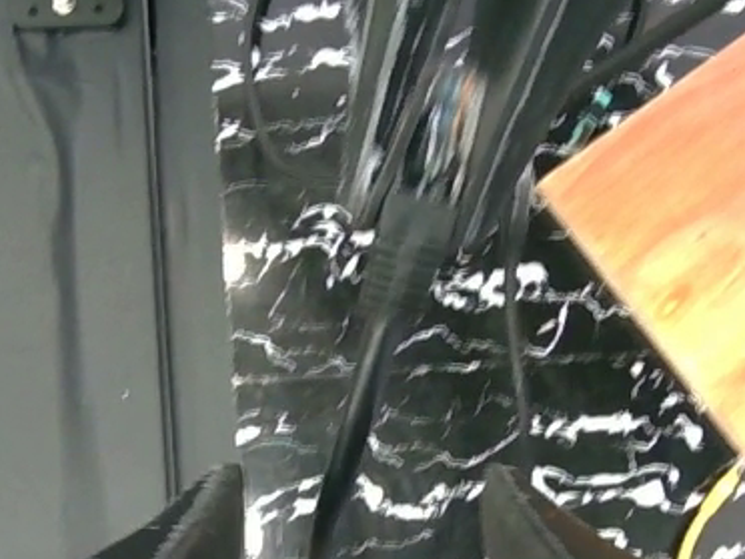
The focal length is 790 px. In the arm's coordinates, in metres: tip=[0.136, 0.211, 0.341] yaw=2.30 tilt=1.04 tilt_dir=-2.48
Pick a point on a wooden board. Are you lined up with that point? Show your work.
Wooden board: pixel (713, 221)
Spot straight below the gripper: (308, 503)
Gap right in the picture ≈ 0.263 m
Gap up in the picture ≈ 0.178 m
Picture right, in the arm's axes = (cos(yaw), sin(yaw)) = (cos(2.30), sin(2.30)) = (-0.666, 0.746)
Picture up, in the arm's axes = (-sin(yaw), cos(yaw)) = (-0.746, -0.666)
Move = gap right × picture right + gap up × picture up = 0.263 × (-0.666, 0.746) + 0.178 × (-0.746, -0.666) = (-0.308, 0.078) m
Target = tip + move = (0.136, 0.211) + (-0.308, 0.078) = (-0.172, 0.289) m
Length of the move = √((-0.308)² + 0.078²) = 0.318 m
Lined up (within 0.02 m)? 0.318 ≥ 0.02, so no
